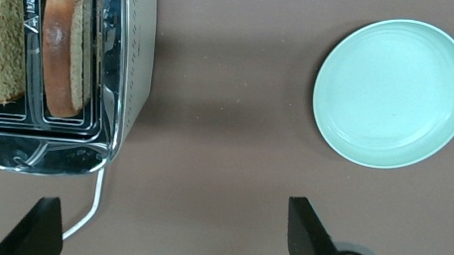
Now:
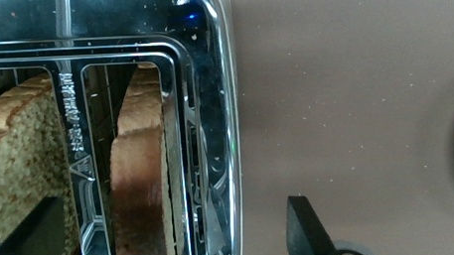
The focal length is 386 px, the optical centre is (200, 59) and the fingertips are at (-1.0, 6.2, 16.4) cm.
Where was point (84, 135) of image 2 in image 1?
[36, 3]
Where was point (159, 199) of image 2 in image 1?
[69, 22]
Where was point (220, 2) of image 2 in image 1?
out of view
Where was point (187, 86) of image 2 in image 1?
out of view
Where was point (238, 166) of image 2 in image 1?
[127, 36]
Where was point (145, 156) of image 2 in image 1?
[65, 1]
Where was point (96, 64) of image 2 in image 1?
out of view
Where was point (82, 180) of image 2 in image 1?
[31, 32]
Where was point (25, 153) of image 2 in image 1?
out of view
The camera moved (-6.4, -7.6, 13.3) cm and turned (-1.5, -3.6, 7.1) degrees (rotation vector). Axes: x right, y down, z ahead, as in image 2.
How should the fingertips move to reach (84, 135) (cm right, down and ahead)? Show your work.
Match in image 1: (36, 3)
Lens distortion: small
With the camera's turn undone = (36, 3) rotated by (1.5, 3.6, -7.1) degrees = (57, 13)
Disparity in y = 13 - 135 = -122 px
Pixels from centre = 13 - 59 = -46 px
Depth = (focal length · move down - pixels from centre · move ahead) / disparity = (386 · (-7.6) - (-46) · 13.3) / (-122) = (-2933.6 - (-611.8)) / (-122) = -2321.8 / (-122) = 19.0 cm
Right of the camera = (x - centre x) · depth / focal length = (84 - 200) · 19.0 / 386 = -5.7 cm
Down from the camera = (y - centre y) · depth / focal length = (135 - 59) · 19.0 / 386 = 3.7 cm
Offset = (right, down, depth) - fingertips = (-5.7, 3.7, 19.0) - (-1.0, 6.2, 16.4) = (-4.7, -2.5, 2.6) cm
Between the fingers? no
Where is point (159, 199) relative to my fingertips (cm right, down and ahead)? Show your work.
Match in image 1: (69, 22)
Lens distortion: small
With the camera's turn undone = (69, 22) rotated by (1.5, 3.6, -7.1) degrees = (91, 27)
Disparity in y = 27 - 199 = -172 px
Pixels from centre = 27 - 59 = -32 px
Depth = (focal length · move down - pixels from centre · move ahead) / disparity = (386 · (-7.6) - (-32) · 13.3) / (-172) = (-2933.6 - (-425.6)) / (-172) = -2508 / (-172) = 14.6 cm
Right of the camera = (x - centre x) · depth / focal length = (159 - 200) · 14.6 / 386 = -1.6 cm
Down from the camera = (y - centre y) · depth / focal length = (199 - 59) · 14.6 / 386 = 5.3 cm
Offset = (right, down, depth) - fingertips = (-1.6, 5.3, 14.6) - (-1.0, 6.2, 16.4) = (-0.6, -0.9, -1.8) cm
Between the fingers? maybe
